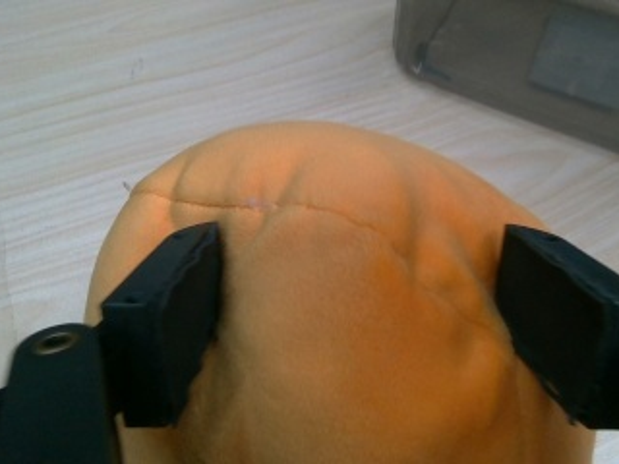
The point at (333, 45) appears at a camera distance of 24.9 centimeters.
The point at (37, 55) is farther from the camera than the point at (41, 169) by 3.8 centimeters.
Seen from the camera, the point at (469, 165) lies at a depth of 20.7 centimeters.
The point at (95, 370) sits 5.9 centimeters from the camera.
As far as I can tell, the point at (500, 101) is 22.6 centimeters from the camera.
From the lens, the point at (120, 321) is about 6.5 centimeters away.
The segment joining the point at (37, 55) and the point at (95, 370) has a length of 25.9 centimeters.
The point at (469, 165) and the point at (120, 321) are 18.5 centimeters apart.
